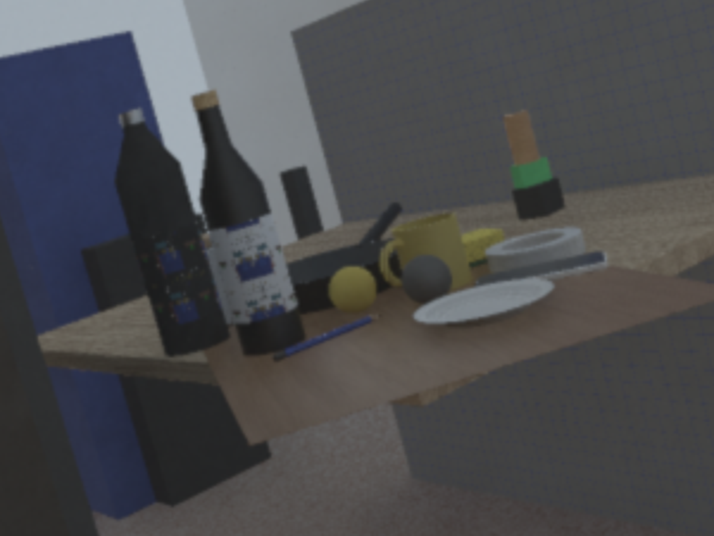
the bottle seen at (243,241) depth (from camera) (feet): 4
lens-to-block seen at (539,198) distance (feet): 5
the mug seen at (429,244) z distance from camera (feet): 4
